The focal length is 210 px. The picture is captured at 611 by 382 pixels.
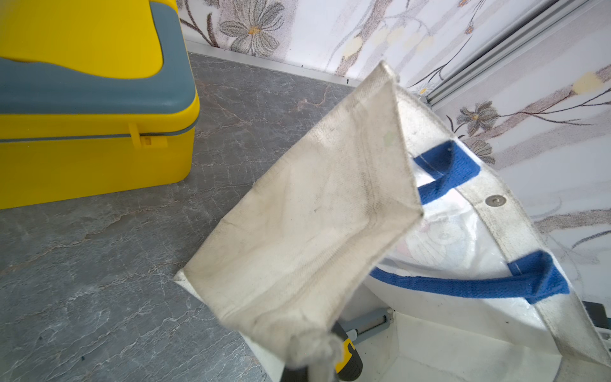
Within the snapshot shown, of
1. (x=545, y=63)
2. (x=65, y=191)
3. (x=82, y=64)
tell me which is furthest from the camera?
(x=545, y=63)

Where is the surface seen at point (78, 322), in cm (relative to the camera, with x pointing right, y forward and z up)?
(-20.3, 18.7, -11.0)

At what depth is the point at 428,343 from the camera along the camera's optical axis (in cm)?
26.9

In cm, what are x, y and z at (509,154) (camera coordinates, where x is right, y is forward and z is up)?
(53.6, 57.0, 8.5)

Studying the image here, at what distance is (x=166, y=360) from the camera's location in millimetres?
211

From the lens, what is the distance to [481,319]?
0.227 metres

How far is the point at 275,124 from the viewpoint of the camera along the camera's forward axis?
329 mm

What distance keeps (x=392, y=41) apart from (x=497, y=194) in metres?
0.450

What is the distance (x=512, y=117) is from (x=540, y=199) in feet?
0.675

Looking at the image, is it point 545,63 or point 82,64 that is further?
point 545,63

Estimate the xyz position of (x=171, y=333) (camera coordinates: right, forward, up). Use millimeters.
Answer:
(-142, 217, -138)

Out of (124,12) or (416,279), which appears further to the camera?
(416,279)

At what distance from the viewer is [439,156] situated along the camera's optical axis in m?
0.129

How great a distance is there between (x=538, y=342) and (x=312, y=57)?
0.489 meters

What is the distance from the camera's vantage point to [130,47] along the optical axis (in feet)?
0.445

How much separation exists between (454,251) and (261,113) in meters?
0.285

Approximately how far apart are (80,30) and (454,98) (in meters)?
0.806

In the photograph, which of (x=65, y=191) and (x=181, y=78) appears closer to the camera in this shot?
(x=181, y=78)

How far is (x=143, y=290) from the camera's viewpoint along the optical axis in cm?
21.2

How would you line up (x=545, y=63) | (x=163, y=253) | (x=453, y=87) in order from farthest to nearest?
(x=453, y=87)
(x=545, y=63)
(x=163, y=253)

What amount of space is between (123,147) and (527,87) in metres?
0.793

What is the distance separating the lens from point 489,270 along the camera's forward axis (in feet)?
0.552

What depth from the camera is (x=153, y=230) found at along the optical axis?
0.226 metres
